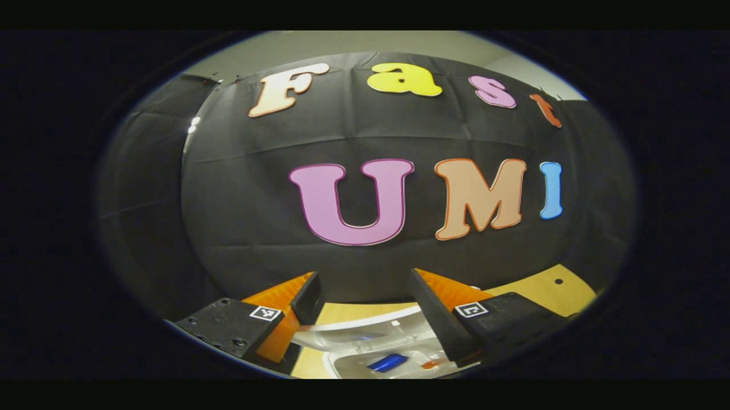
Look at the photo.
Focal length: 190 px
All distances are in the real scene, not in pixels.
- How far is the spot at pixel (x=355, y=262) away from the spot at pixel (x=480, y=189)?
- around 45.5 centimeters
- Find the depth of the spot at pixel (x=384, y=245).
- around 51.0 centimeters
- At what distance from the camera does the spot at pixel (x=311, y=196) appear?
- around 48.6 centimeters
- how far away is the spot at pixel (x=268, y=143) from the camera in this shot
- around 47.1 centimeters
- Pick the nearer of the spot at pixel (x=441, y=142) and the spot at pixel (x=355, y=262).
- the spot at pixel (x=441, y=142)
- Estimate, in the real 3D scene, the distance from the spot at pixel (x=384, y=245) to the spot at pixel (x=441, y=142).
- around 37.7 centimeters
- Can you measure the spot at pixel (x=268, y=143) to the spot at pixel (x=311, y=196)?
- around 24.4 centimeters
